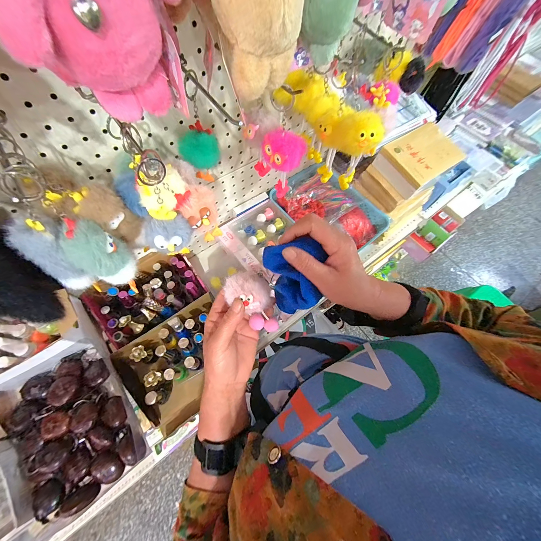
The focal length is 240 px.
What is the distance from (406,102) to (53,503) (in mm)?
985

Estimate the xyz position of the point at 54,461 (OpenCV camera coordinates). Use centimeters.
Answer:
(-32.1, 28.2, 35.0)

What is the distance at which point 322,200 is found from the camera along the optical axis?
642 millimetres

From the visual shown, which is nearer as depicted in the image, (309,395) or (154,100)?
(154,100)

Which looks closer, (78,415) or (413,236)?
(78,415)

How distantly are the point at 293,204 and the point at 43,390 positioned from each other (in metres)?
0.613

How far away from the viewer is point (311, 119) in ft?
1.197

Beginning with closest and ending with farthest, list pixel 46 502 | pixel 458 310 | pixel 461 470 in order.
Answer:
1. pixel 461 470
2. pixel 458 310
3. pixel 46 502

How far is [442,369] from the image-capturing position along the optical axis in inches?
8.87

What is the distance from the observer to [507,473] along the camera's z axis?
150mm

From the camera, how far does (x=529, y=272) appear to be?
152.2cm

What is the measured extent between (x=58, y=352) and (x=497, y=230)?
92.07 inches

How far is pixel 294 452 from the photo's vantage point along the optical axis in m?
0.215

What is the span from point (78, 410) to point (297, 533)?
0.388 metres

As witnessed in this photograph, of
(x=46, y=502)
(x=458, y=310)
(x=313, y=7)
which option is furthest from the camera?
(x=46, y=502)

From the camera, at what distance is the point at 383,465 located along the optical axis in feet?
0.608

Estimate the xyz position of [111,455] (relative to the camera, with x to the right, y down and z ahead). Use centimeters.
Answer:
(-24.7, 28.8, 36.8)

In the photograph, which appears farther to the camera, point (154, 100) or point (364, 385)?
point (364, 385)

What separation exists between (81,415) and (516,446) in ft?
1.706

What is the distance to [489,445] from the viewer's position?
166mm

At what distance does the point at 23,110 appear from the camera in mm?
243

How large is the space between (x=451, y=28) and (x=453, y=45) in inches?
1.16

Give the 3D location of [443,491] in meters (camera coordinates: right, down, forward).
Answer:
(0.114, 0.146, 0.156)
